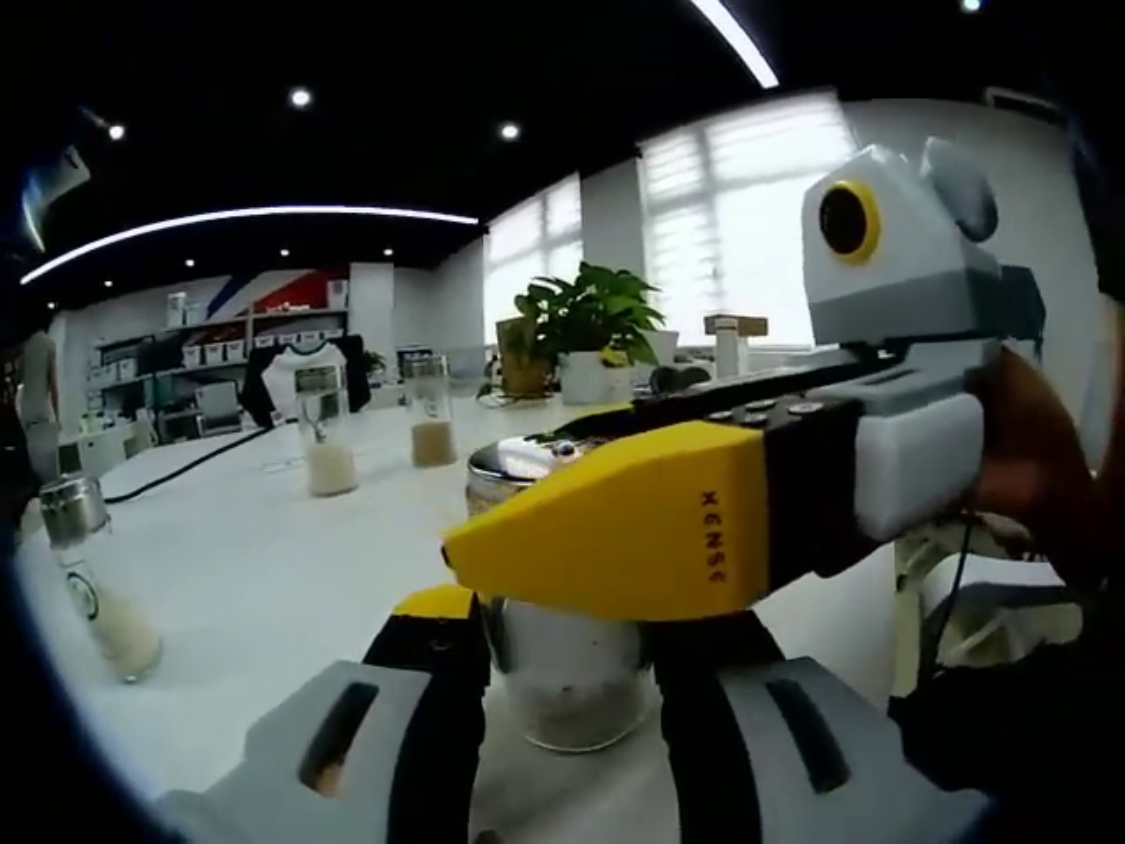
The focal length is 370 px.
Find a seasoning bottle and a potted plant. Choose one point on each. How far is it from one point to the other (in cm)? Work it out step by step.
Seasoning bottle: at (322, 394), depth ≈ 28.2 cm
Potted plant: at (587, 324), depth ≈ 89.1 cm
Offset across the image ≈ 33.9 cm
Depth offset = 89.1 - 28.2 = 60.9 cm
Total distance = sqrt(offset across the image^2 + depth offset^2) = sqrt(33.9^2 + 60.9^2) = 69.7 cm
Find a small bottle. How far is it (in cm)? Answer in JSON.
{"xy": [428, 370], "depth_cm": 38.5}
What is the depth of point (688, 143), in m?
2.101
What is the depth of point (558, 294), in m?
0.897
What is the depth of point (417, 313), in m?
5.053
